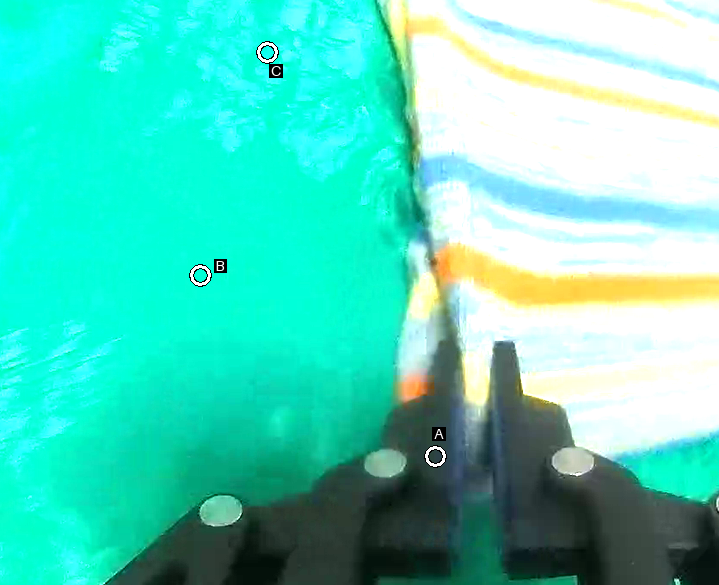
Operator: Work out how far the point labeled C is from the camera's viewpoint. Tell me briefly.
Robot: Estimated at 6.3 inches.
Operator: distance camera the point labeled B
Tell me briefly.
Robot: About 5.3 inches from the camera.
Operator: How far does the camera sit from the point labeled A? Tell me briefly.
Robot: That's 3.4 inches.
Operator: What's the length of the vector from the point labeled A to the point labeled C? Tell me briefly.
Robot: ~5.4 inches
